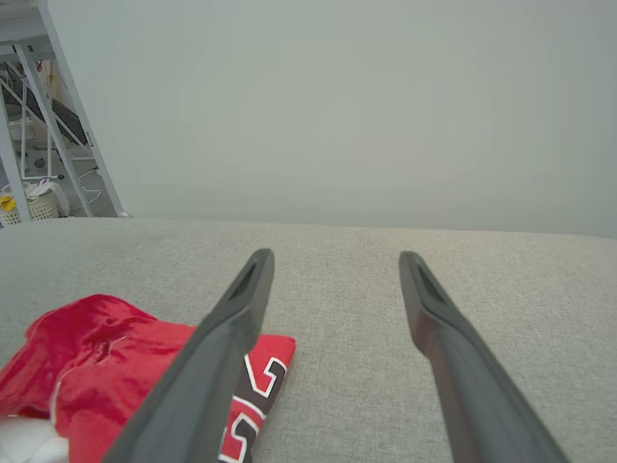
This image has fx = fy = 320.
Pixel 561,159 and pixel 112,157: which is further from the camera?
pixel 112,157

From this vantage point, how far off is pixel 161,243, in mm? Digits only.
415

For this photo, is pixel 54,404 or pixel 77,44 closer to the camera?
pixel 54,404

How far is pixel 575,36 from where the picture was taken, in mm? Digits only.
412

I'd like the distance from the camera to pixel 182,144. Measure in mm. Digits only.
615

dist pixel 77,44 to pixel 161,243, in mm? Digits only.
463

